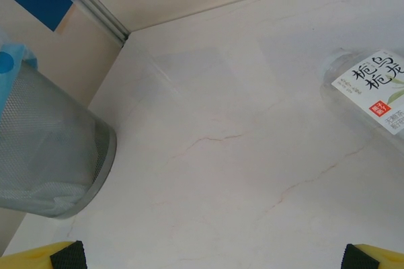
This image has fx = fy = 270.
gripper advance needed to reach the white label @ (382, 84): 6.4 inches.
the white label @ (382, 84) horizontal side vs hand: Right.
